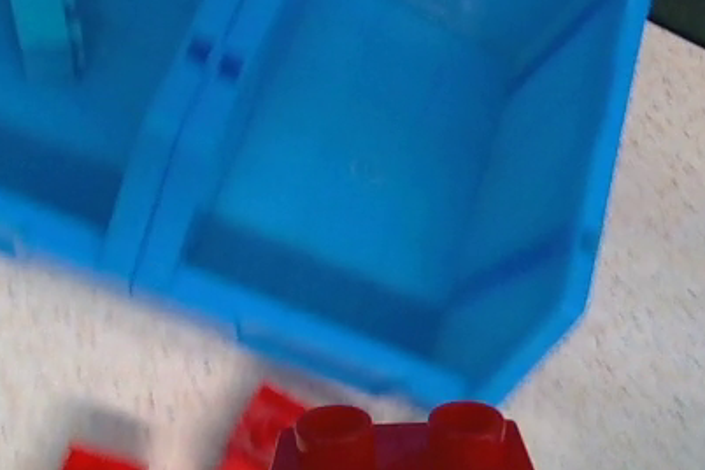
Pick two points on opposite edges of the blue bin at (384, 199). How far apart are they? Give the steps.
True size ~ 15.4 cm
Opposite edges: (213, 74), (611, 174)
Size in the image = sqrt((611 - 213)**2 + (174 - 74)**2) = 410 px
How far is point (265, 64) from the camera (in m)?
0.286
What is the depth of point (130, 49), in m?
0.320
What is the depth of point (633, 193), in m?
0.422
